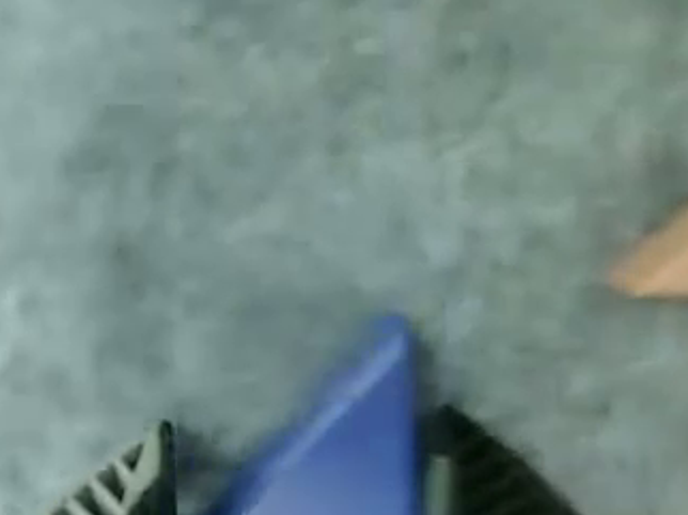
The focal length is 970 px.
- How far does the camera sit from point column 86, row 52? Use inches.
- roughly 4.0 inches
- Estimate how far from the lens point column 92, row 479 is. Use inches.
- roughly 4.1 inches
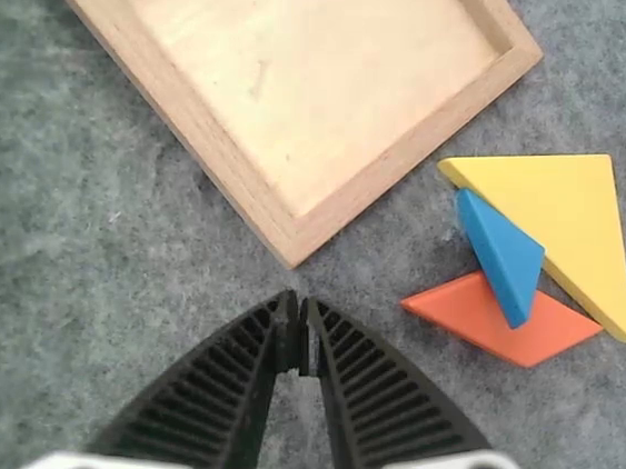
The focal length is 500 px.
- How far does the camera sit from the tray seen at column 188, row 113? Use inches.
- roughly 5.7 inches
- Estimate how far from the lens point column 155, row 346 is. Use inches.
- roughly 5.6 inches
